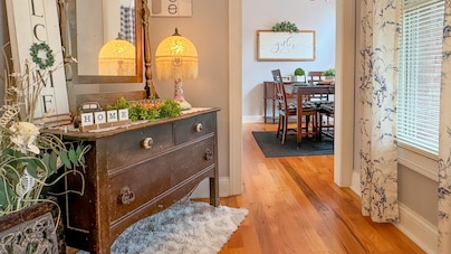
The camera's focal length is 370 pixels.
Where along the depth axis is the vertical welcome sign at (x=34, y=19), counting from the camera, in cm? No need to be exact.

155cm.

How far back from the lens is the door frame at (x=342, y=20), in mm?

2494mm.

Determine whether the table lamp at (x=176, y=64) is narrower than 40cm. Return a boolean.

True

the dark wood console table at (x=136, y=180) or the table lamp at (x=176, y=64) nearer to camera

The dark wood console table.

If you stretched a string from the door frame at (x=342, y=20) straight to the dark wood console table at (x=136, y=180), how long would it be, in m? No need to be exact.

1.68m.

